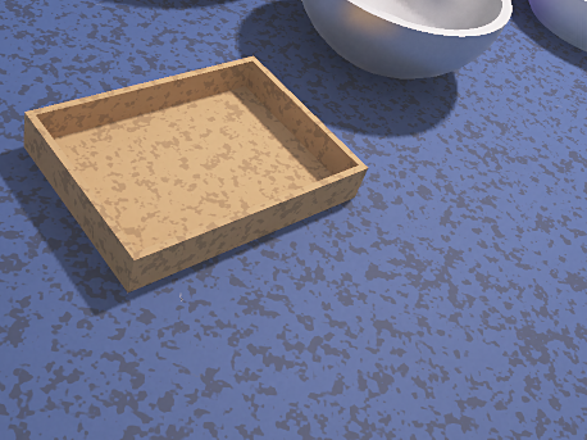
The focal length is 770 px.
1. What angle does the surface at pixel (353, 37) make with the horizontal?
72 deg.
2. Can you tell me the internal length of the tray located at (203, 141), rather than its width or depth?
10 cm.
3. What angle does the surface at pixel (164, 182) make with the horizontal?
0 deg.
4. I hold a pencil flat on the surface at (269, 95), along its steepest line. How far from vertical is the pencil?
0 deg.
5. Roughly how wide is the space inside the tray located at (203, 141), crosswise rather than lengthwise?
7 cm.
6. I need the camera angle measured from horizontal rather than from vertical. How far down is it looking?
44 deg.
